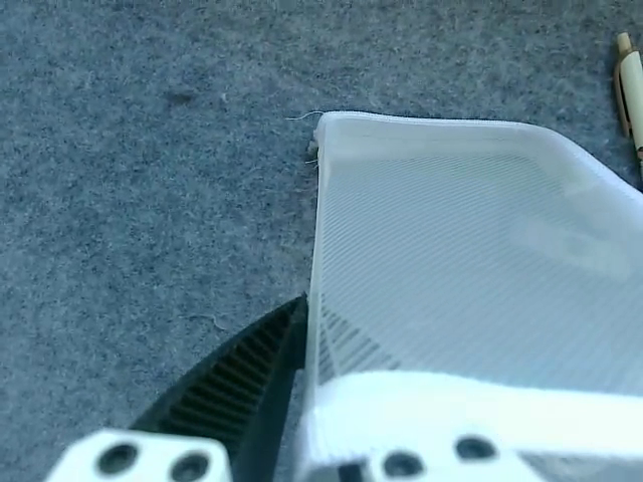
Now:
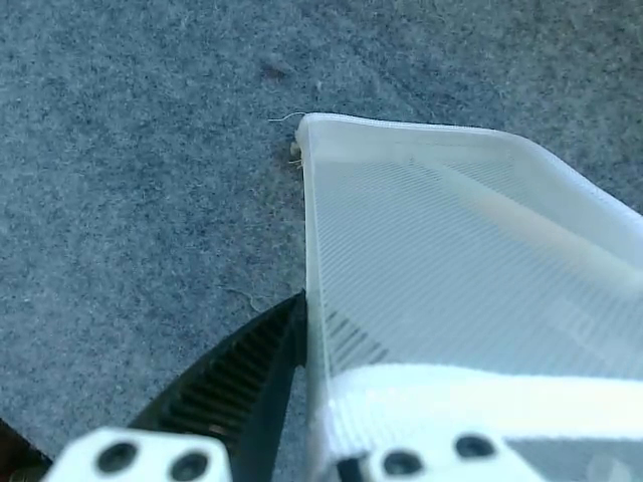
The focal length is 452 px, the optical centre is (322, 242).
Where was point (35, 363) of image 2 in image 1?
[20, 447]
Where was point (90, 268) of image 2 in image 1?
[52, 337]
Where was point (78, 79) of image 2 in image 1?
[4, 164]
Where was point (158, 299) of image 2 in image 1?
[123, 348]
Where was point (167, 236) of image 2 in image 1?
[118, 283]
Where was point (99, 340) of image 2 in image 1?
[76, 407]
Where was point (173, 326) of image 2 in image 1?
[145, 371]
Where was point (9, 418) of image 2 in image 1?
out of view
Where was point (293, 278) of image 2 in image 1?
[252, 286]
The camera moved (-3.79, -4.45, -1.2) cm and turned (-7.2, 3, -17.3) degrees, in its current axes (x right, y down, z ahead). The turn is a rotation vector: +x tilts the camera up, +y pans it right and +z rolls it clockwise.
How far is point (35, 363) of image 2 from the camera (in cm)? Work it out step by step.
In image 1: (20, 447)
Lens distortion: small
Corrected for the turn = (20, 447) rotated by (7.2, -3, 17.3) degrees = (-43, 288)
Shift in x = -43 - 35 = -78 px
Pixels from centre = -43 - 322 = -365 px
Depth = (focal length * move right - pixels from centre * move ahead) / shift = (452 * (-3.79) - (-365) * (-1.2)) / (-78) = (-1713.08 - 438) / (-78) = -2151.08 / (-78) = 27.6 cm
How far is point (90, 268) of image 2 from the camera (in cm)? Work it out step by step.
In image 1: (52, 337)
Lens distortion: small
Corrected for the turn = (52, 337) rotated by (7.2, -3, 17.3) degrees = (13, 192)
Shift in x = 13 - 90 = -77 px
Pixels from centre = 13 - 322 = -309 px
Depth = (focal length * move right - pixels from centre * move ahead) / shift = (452 * (-3.79) - (-309) * (-1.2)) / (-77) = (-1713.08 - 370.8) / (-77) = -2083.88 / (-77) = 27.1 cm
